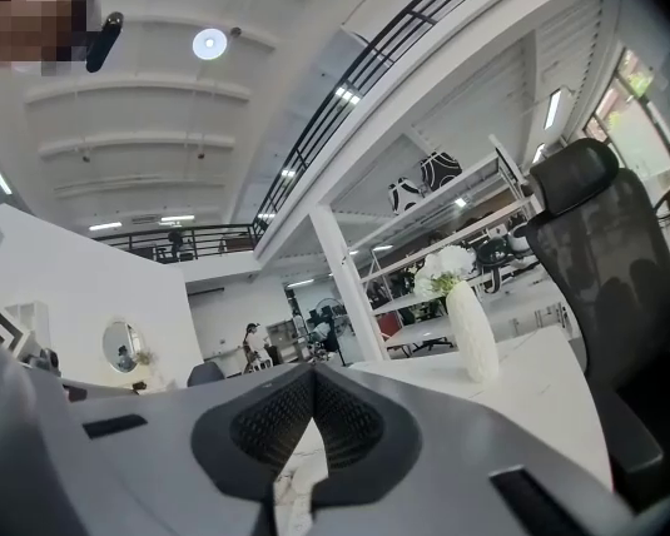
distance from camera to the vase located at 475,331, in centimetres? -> 30.0 centimetres.
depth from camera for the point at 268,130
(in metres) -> 3.652 metres.
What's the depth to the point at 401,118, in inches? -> 59.6 inches.
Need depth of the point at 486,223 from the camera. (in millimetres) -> 1297 millimetres.
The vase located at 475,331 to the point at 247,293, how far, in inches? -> 219.8 inches.
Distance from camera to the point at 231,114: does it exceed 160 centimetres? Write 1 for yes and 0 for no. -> 1
